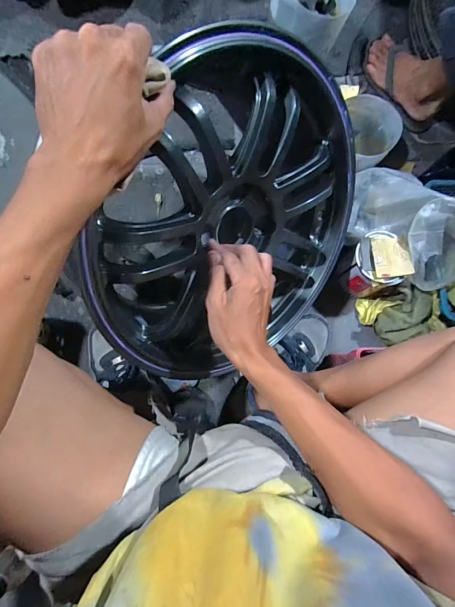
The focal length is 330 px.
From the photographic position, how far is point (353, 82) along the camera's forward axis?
2.698 feet

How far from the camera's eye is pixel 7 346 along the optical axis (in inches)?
8.48

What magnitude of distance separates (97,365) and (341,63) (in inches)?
36.11

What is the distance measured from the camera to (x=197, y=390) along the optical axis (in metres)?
0.66

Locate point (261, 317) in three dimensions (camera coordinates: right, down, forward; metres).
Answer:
(0.039, 0.016, 0.381)

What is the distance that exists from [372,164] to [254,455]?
0.66 metres

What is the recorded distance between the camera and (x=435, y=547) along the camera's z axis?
0.869ft

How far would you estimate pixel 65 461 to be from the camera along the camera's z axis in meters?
0.30

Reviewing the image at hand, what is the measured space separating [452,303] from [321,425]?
0.53 meters

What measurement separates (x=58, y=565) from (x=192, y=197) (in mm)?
385

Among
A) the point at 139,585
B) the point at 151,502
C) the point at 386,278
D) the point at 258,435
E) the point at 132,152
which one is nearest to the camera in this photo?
the point at 139,585

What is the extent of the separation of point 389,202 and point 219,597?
0.67 meters

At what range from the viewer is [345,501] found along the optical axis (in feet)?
1.03

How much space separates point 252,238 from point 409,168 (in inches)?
21.73

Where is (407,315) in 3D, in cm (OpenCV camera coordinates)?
(36.3, 2.5, 67.0)

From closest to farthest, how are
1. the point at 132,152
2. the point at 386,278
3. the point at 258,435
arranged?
1. the point at 132,152
2. the point at 258,435
3. the point at 386,278

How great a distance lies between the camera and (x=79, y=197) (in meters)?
0.23

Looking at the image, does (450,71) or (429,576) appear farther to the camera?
(450,71)

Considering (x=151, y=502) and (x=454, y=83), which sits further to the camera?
(x=454, y=83)

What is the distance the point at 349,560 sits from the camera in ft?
0.87

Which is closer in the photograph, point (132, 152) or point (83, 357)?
point (132, 152)

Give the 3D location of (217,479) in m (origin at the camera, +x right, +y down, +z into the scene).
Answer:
(-0.010, 0.180, 0.341)

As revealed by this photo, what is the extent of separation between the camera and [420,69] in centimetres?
73.0
